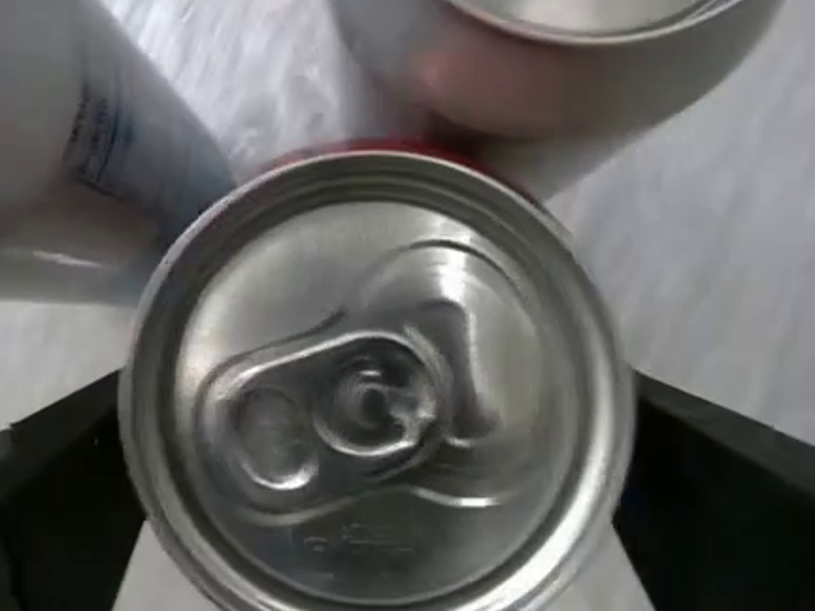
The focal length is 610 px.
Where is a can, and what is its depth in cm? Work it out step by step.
Location: (376, 402)
Opposite edges: (123, 379), (629, 379)
Size in the image = 629 - 123 = 506 px
Physical size: about 6.0 cm
Distance = focal length * physical size / size in the image = 610 * 6.0 / 506 = 7.2 cm
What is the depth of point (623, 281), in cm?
17.9
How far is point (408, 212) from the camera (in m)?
0.073
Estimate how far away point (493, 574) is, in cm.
6.9
